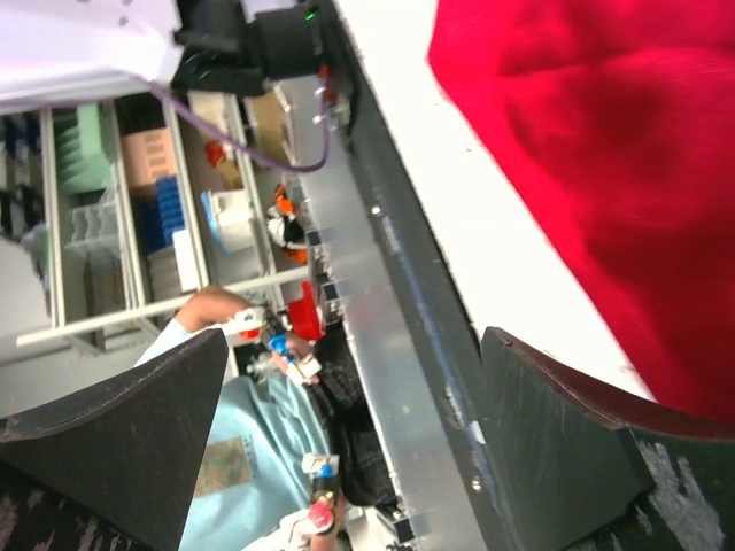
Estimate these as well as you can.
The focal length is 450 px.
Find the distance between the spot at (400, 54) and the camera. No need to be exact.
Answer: roughly 28 centimetres
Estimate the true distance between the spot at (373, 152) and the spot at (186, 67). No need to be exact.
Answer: roughly 18 centimetres
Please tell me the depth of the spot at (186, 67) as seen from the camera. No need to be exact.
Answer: roughly 38 centimetres
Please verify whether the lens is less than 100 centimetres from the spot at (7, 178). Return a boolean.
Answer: false
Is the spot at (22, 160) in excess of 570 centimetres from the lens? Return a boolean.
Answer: false
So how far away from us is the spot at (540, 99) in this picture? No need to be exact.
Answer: roughly 16 centimetres
